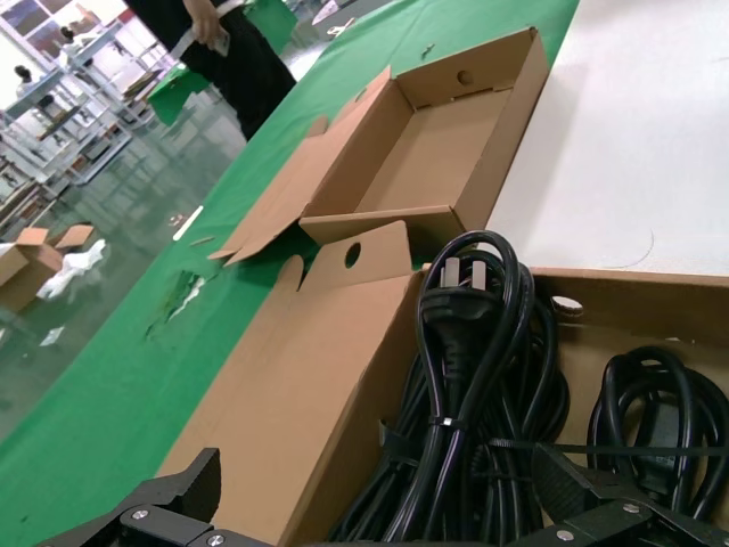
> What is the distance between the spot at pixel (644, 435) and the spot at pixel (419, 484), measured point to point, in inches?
~4.3 inches
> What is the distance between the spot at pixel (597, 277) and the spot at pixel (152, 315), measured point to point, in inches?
~22.6 inches
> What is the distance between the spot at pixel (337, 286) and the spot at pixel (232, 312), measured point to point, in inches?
~7.2 inches
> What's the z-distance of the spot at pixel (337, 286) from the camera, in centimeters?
~37.6 centimeters
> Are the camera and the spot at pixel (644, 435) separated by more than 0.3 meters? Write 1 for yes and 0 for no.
0
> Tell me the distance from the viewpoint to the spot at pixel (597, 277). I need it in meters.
~0.220 meters
